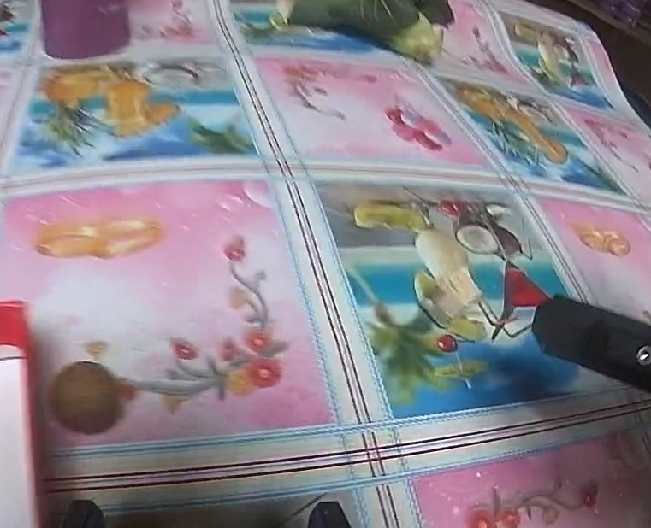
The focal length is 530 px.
[request] What's nearer the camera in this picture, the point at (547, 446) or the point at (375, 260)?
[reply] Between the point at (547, 446) and the point at (375, 260), the one that comes first in depth is the point at (547, 446).
[request] depth of the point at (64, 316)
Give it in cm.
[reply] The distance from the camera to the point at (64, 316) is 18 cm.
[request] Is it more than 30 cm from the camera to the point at (464, 436)? Write 1 for yes and 0 for no.
[reply] 0
[request] the depth at the point at (486, 211) (cm)?
[reply] The estimated depth of the point at (486, 211) from the camera is 28 cm.
[request] Tell me how far into the scene the point at (389, 160) sits, measured from the camera. Give it in cm.
[reply] From the lens, the point at (389, 160) is about 29 cm away.
